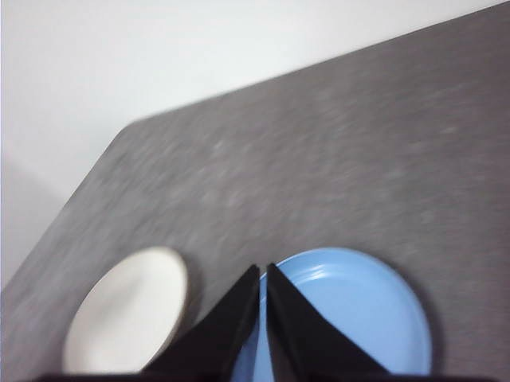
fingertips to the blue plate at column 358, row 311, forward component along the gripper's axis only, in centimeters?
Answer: 18.5 cm along the approach axis.
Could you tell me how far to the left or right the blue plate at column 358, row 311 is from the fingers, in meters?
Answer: 0.096 m to the right to line up with the blue plate at column 358, row 311.
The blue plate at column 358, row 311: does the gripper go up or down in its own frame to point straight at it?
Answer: In the gripper frame, pointing straight at the blue plate at column 358, row 311 requires the gripper to move down.
